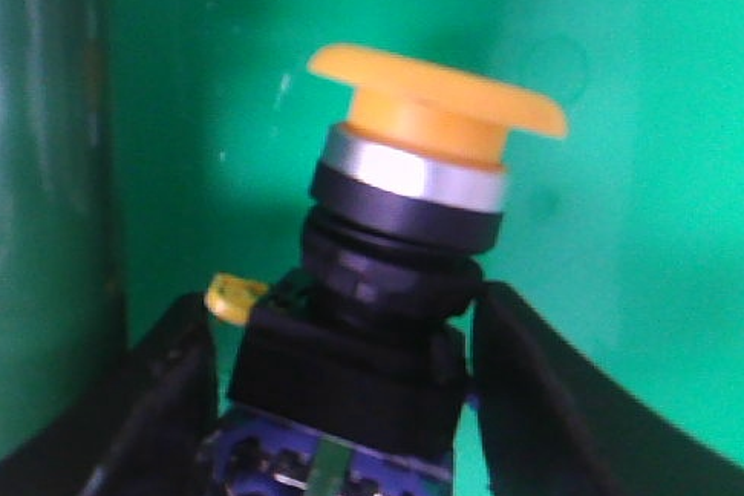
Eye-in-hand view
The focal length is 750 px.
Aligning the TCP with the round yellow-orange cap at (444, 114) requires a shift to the right.
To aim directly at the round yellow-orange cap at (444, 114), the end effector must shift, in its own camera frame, up.
